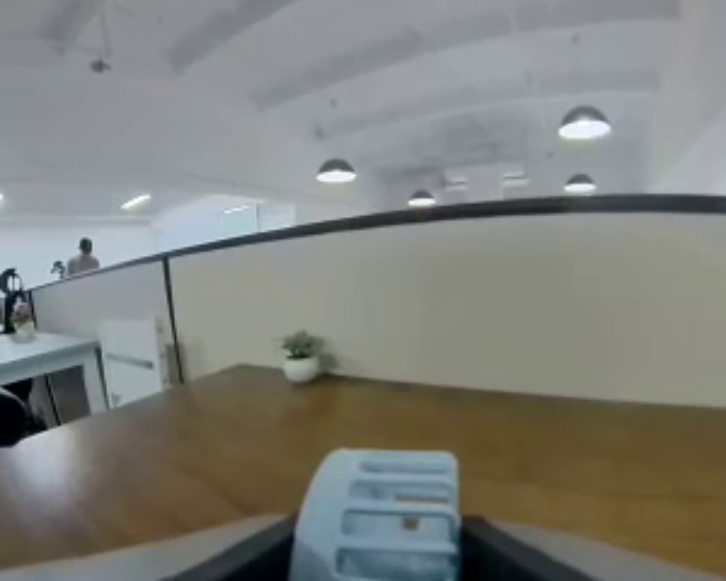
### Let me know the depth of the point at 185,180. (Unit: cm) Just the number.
488.9

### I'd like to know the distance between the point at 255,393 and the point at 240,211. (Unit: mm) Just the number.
6339

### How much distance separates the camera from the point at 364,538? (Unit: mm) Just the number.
82

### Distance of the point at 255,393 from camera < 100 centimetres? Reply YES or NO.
YES.

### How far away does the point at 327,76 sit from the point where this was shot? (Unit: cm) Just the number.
435.9

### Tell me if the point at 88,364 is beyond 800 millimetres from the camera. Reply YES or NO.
YES.

